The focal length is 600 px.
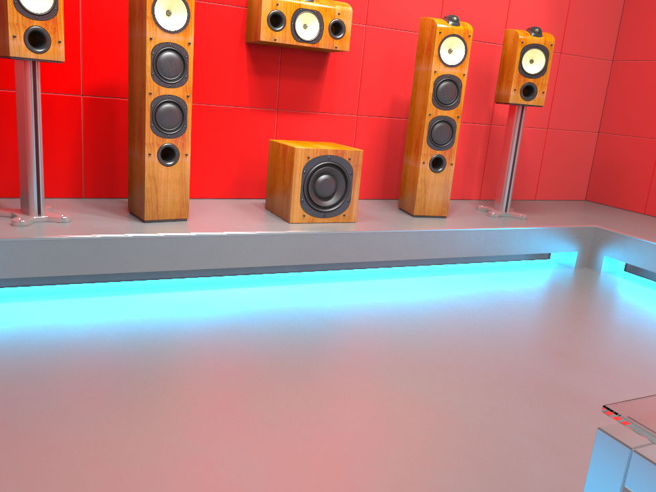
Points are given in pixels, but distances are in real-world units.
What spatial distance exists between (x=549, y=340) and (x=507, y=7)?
2364 millimetres

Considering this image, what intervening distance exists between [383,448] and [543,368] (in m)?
0.84

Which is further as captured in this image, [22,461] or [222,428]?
[222,428]

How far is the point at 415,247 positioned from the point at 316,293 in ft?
2.02

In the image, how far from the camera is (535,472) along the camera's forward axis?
4.87ft

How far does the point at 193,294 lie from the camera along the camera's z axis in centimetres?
251

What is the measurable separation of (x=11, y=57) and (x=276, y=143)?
1199 millimetres

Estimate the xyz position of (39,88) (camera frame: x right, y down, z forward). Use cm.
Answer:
(-113, -62, 236)

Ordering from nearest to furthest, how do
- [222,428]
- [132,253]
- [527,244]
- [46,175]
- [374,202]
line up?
[222,428]
[132,253]
[46,175]
[527,244]
[374,202]

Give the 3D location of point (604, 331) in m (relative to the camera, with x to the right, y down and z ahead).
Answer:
(1.15, 0.36, 2.51)

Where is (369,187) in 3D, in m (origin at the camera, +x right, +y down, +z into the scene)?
(0.26, -0.36, 3.69)

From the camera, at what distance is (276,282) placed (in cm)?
276

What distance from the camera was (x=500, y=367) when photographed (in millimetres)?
2069

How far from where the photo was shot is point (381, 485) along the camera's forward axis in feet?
4.52

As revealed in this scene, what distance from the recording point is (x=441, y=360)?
82.1 inches

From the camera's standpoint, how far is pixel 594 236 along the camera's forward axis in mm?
3496

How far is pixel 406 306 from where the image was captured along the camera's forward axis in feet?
8.53

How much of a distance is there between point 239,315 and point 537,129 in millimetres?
2762

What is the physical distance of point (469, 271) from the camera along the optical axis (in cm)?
324

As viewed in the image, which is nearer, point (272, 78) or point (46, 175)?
point (46, 175)

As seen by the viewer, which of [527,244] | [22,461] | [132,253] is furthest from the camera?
[527,244]

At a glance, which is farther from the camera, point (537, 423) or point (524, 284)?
point (524, 284)

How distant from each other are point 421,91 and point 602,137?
6.23ft
